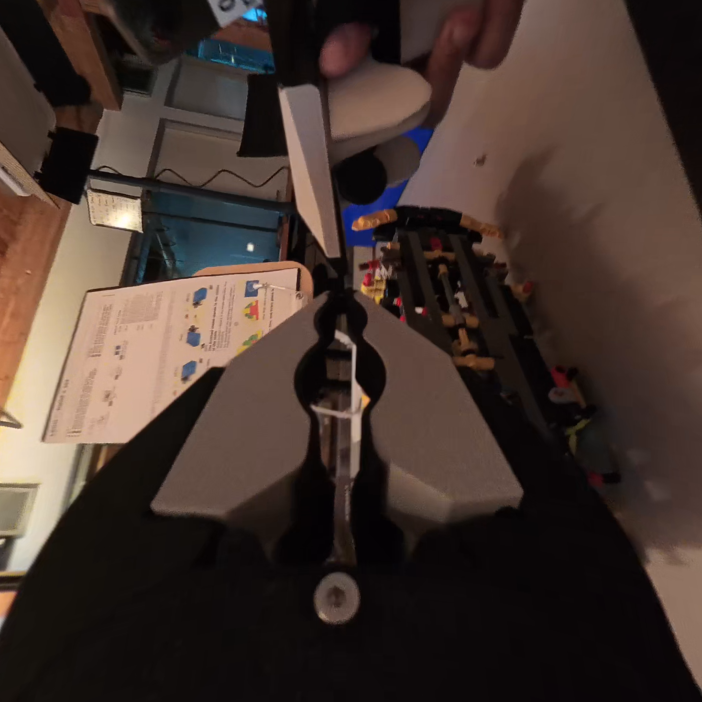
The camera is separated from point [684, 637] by 16.8 centimeters.
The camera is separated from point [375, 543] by 35.5 centimeters.
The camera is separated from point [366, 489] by 37.8 centimeters.
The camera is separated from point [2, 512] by 320.9 centimeters.
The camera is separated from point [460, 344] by 23.7 centimeters.
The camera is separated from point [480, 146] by 35.4 centimeters.
